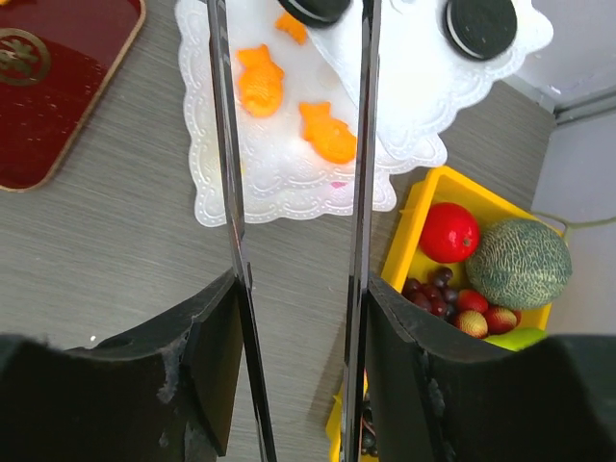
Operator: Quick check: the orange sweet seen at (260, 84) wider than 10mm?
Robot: Yes.
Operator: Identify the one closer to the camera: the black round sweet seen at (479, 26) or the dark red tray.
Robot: The black round sweet.
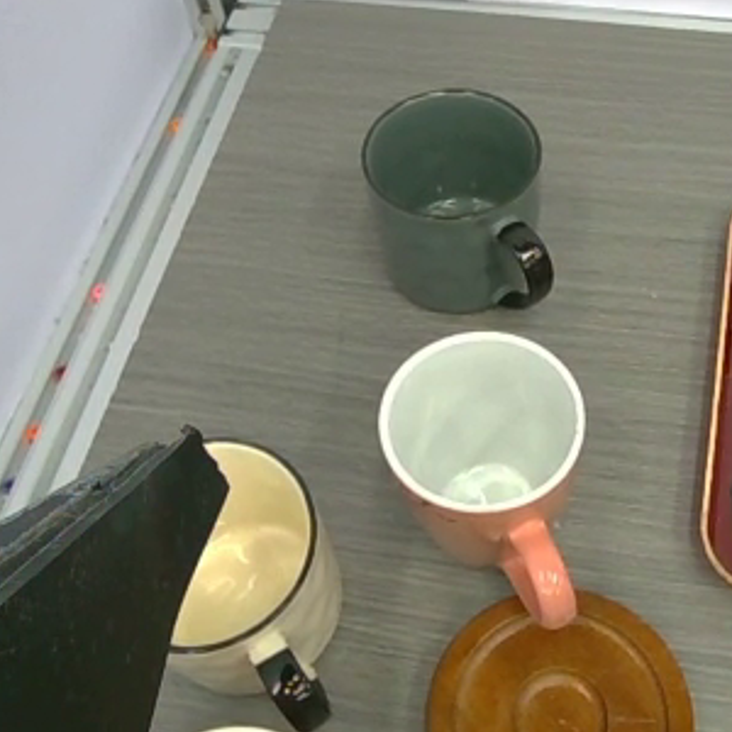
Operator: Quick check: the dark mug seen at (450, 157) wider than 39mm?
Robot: Yes.
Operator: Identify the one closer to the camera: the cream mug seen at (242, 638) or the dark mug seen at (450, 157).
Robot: The cream mug.
